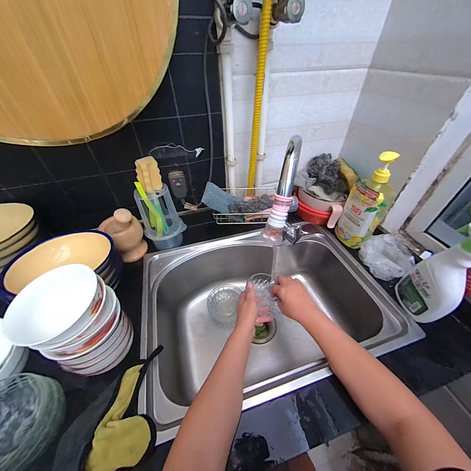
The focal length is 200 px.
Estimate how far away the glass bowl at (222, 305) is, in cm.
66.7
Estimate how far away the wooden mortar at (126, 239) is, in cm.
57.6
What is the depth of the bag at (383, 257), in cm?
54.7
